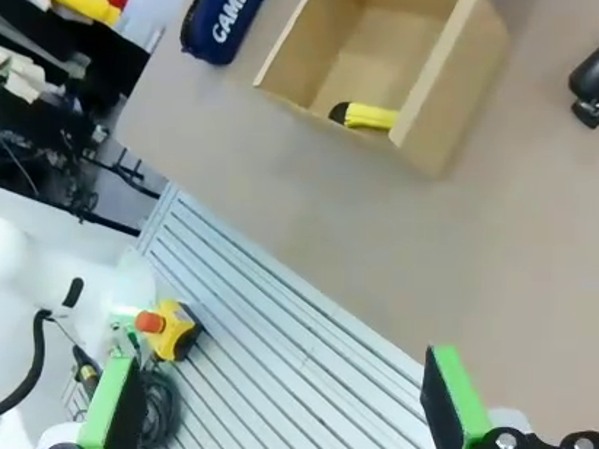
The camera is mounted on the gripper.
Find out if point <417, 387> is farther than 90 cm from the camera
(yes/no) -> No
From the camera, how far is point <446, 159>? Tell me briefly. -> Close to 53.0 cm.
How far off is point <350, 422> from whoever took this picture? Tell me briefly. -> About 65.3 cm.
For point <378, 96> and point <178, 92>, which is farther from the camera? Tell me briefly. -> Point <178, 92>, by depth.
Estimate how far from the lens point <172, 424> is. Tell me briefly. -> Approximately 85.6 cm.
